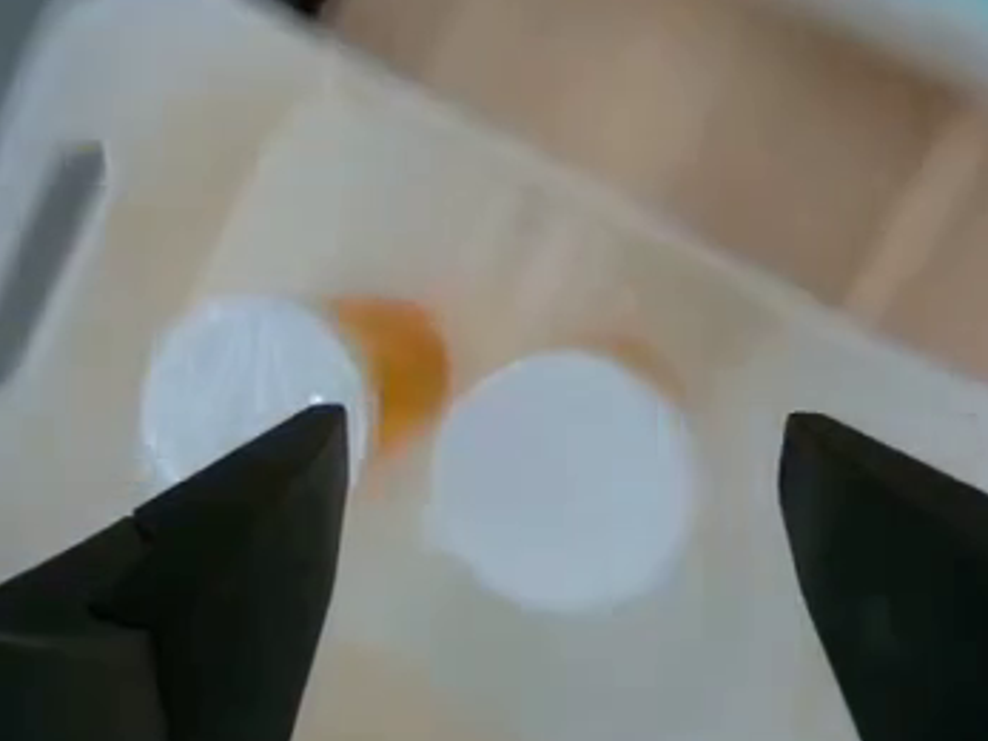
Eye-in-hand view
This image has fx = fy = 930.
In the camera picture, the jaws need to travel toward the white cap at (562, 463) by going down.
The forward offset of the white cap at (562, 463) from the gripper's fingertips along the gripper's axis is 0.022 m.
